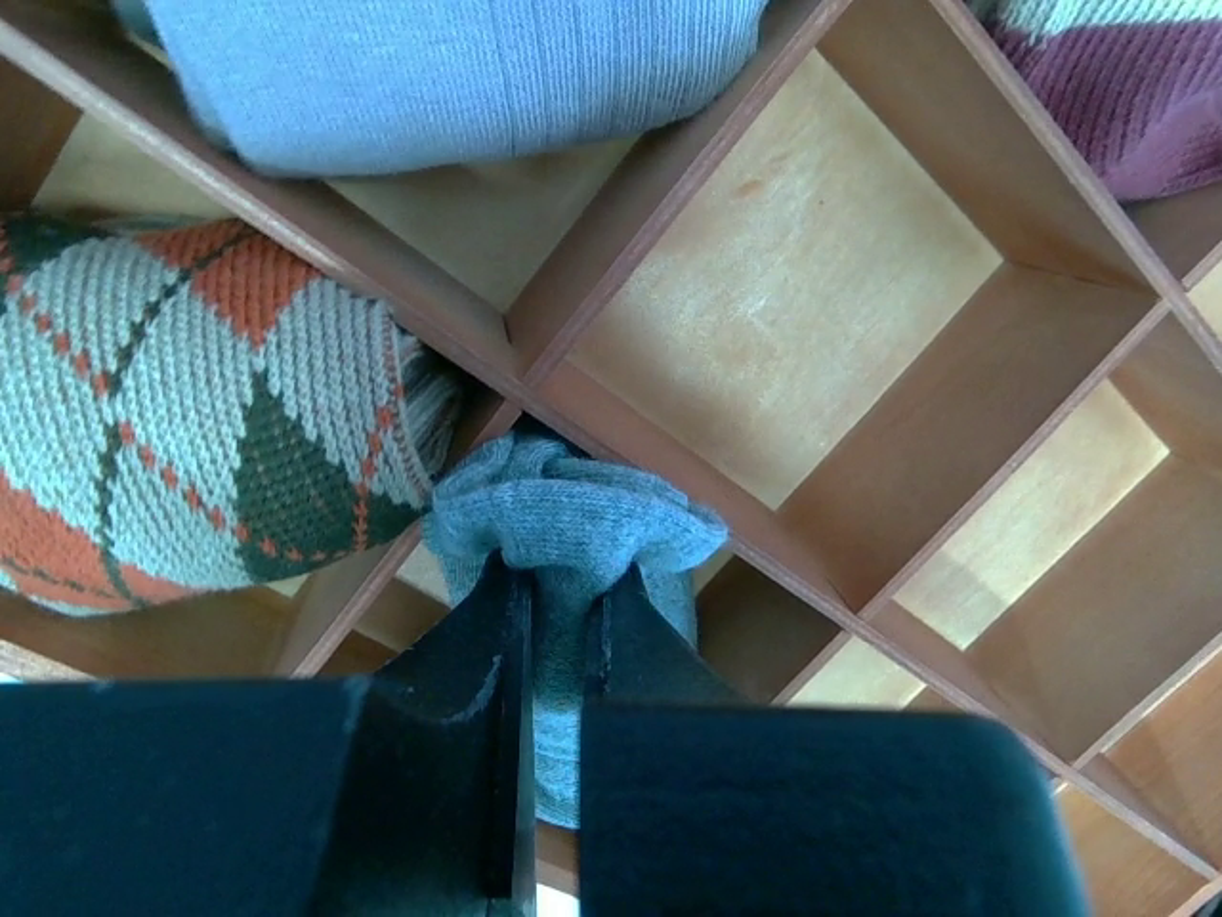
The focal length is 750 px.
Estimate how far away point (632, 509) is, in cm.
11.3
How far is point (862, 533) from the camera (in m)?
0.156
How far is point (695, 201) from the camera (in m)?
0.147
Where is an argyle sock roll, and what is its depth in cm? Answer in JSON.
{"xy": [226, 421], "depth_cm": 9.6}
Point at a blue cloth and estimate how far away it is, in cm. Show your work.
Location: (319, 86)
Endpoints: (184, 87), (722, 87)
Apparent size = 722 − 184 = 538 px
Actual size ≈ 7.2 cm
Depth = focal length × actual size ÷ apparent size = 750 × 7.2 ÷ 538 = 10.0 cm
